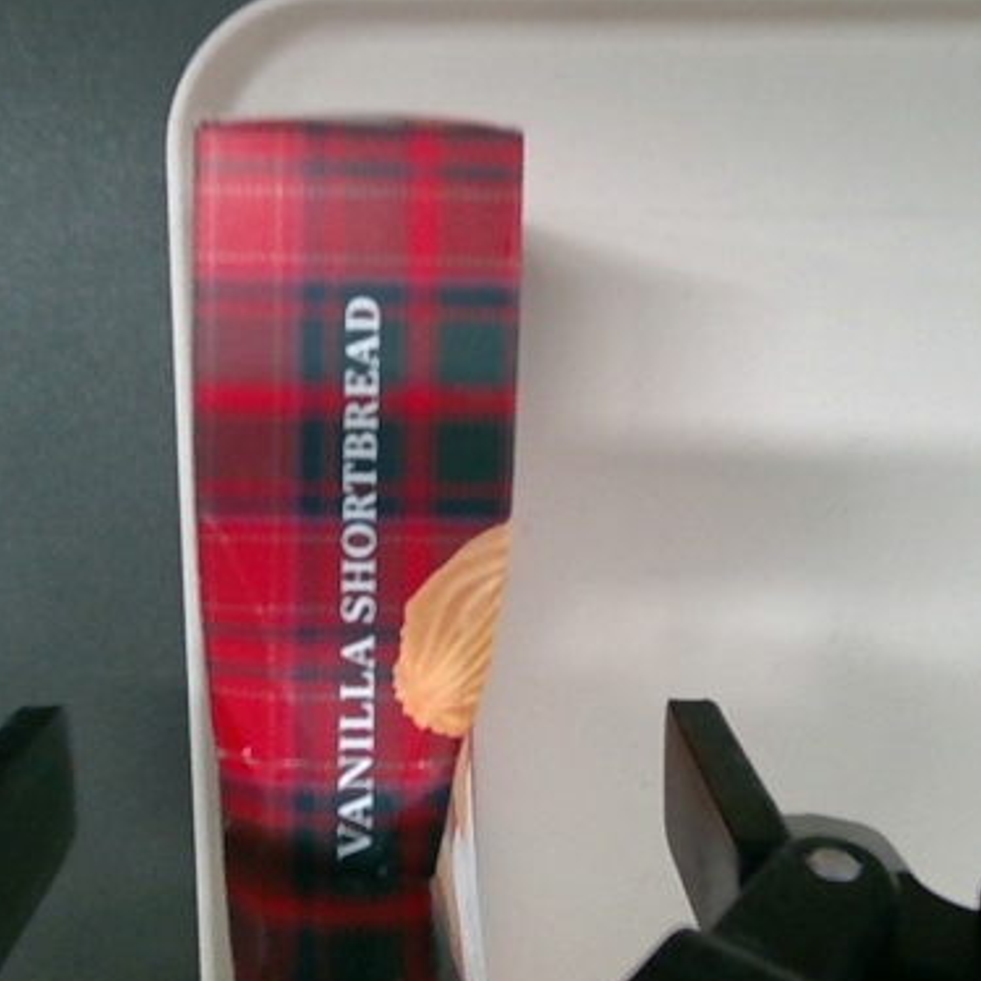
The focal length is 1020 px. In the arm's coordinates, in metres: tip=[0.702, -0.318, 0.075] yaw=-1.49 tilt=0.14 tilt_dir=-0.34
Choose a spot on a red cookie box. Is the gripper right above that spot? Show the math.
Red cookie box: at (349, 553)
Spot straight below the gripper: (361, 710)
Offset right in the image ≈ -0.001 m
Offset up in the image ≈ 0.033 m
Image right, in the arm's axes = (cos(yaw), sin(yaw)) = (cos(-1.49), sin(-1.49)) = (0.081, -0.997)
Image up, in the arm's axes = (-sin(yaw), cos(yaw)) = (0.997, 0.081)
Move = offset right × image right + offset up × image up = -0.001 × (0.081, -0.997) + 0.033 × (0.997, 0.081) = (0.033, 0.004) m
Goal = tip + move = (0.702, -0.318) + (0.033, 0.004) = (0.735, -0.314) m
Length of the move = √(0.033² + 0.004²) = 0.033 m
Lined up (within 0.02 m)? 0.033 ≥ 0.02, so no
